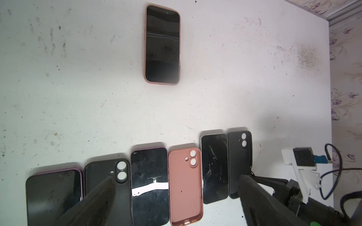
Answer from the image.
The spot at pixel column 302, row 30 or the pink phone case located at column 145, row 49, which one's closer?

pink phone case located at column 145, row 49

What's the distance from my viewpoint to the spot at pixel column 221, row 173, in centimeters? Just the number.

30.2

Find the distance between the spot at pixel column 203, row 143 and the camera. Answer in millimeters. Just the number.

286

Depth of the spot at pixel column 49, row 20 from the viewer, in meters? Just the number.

0.213

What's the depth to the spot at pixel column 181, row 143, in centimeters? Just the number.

27.9

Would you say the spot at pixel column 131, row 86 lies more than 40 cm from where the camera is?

No.

